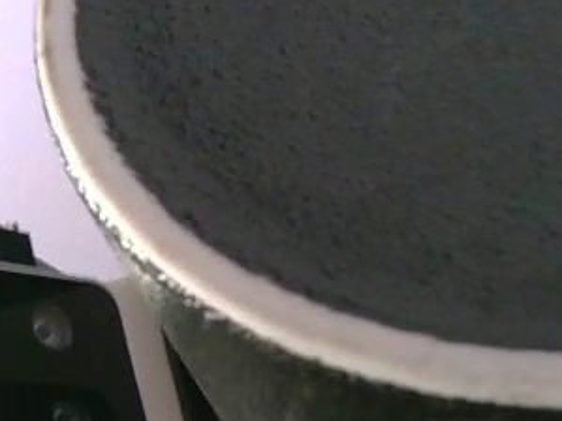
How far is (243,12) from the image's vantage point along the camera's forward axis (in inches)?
2.49

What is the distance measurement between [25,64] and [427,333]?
769 mm

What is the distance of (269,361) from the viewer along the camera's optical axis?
4.8 centimetres

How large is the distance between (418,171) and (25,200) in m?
0.80

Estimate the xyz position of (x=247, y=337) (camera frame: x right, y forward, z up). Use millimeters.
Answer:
(-2, 47, -7)

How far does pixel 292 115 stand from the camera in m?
0.06

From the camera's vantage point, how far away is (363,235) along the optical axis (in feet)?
0.17

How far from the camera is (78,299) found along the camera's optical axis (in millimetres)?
165

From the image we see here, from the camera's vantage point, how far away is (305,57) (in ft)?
0.20

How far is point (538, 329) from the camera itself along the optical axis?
46 mm

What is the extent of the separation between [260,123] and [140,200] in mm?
11

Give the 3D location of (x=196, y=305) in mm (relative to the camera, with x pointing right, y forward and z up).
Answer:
(-5, 47, -6)

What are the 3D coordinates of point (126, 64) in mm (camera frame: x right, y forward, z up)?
(-11, 58, 10)

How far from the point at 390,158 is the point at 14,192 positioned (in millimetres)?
799

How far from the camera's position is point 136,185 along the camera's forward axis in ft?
0.17

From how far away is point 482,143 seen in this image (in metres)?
0.06
